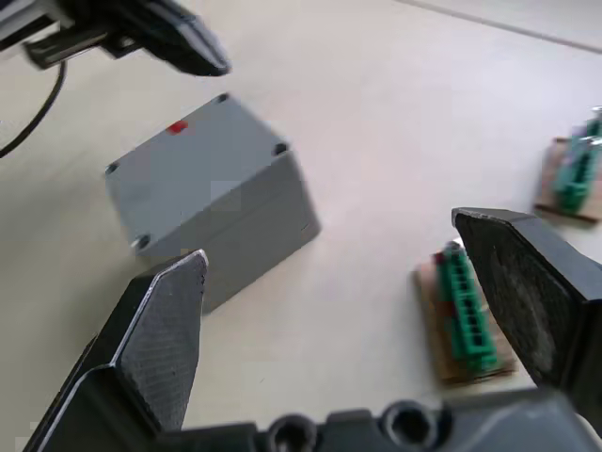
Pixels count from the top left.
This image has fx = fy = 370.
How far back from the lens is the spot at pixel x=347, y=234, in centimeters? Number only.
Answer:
20.8
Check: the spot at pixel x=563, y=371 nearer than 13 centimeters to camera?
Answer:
yes
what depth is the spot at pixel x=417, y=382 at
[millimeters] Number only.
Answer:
158
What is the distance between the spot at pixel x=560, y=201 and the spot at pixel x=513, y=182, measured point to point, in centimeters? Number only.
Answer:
2.6
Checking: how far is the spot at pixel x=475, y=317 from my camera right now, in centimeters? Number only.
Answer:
14.6
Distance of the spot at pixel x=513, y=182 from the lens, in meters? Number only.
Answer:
0.198
